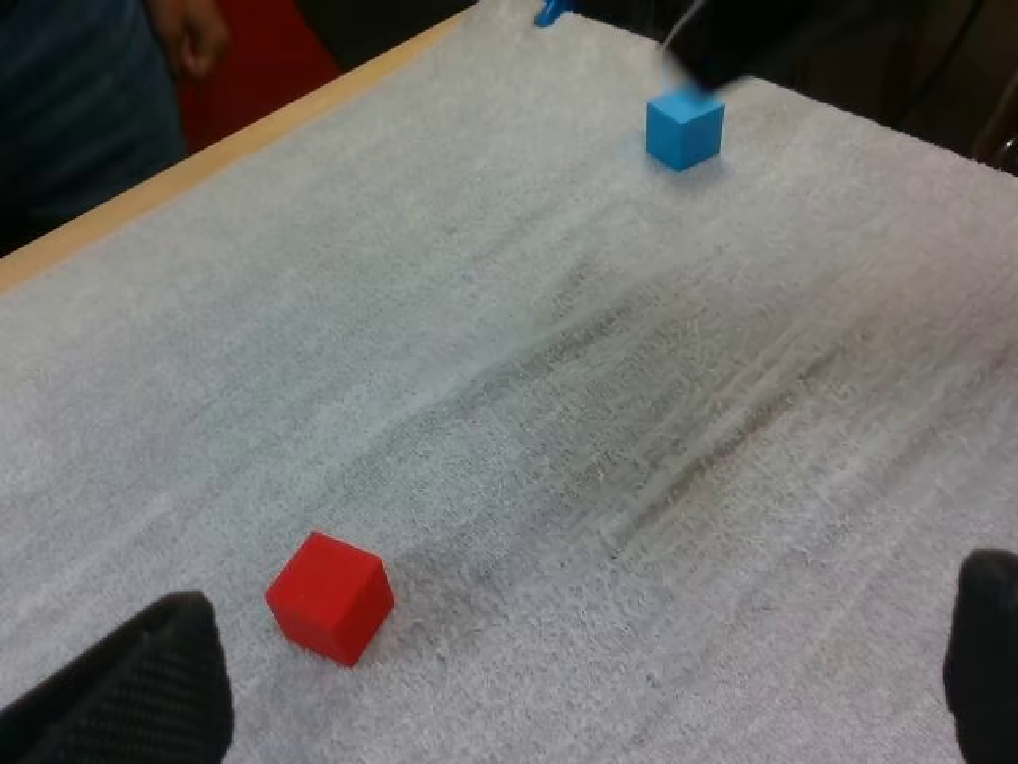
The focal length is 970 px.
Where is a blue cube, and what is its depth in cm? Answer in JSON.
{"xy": [684, 129], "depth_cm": 68.1}
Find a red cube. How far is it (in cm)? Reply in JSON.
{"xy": [331, 597], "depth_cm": 43.6}
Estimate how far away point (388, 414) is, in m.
0.561
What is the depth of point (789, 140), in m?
0.722
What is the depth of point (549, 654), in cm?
45.1
